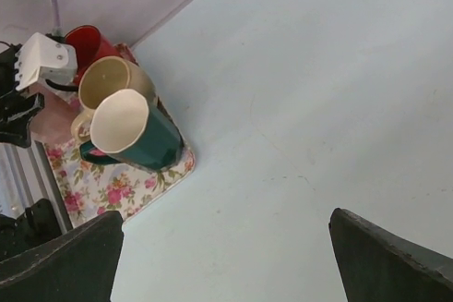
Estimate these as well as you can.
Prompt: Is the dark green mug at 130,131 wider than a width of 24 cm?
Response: no

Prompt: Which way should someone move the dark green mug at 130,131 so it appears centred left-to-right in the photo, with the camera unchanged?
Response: right

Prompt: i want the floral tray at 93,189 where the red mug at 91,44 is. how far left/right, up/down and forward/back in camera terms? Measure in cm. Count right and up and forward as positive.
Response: (-1.1, 23.0, 1.9)

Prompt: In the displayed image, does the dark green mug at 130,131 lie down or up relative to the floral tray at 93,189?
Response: up

